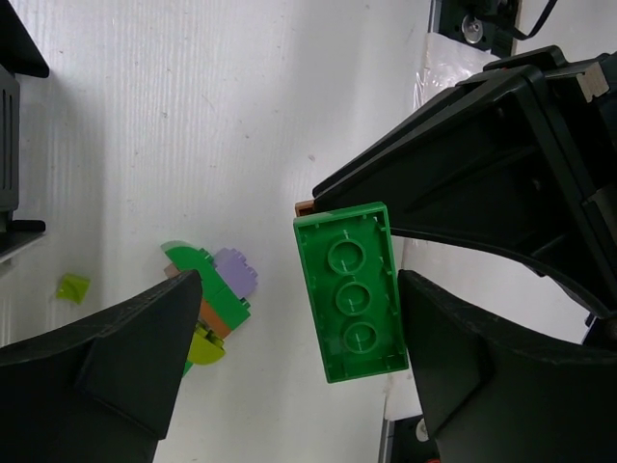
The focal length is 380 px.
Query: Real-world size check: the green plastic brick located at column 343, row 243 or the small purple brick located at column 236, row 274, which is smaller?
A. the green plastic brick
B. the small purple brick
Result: B.
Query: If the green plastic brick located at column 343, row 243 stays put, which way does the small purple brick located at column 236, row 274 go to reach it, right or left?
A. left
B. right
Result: B.
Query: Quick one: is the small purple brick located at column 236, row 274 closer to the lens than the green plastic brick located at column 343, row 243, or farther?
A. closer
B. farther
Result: B.
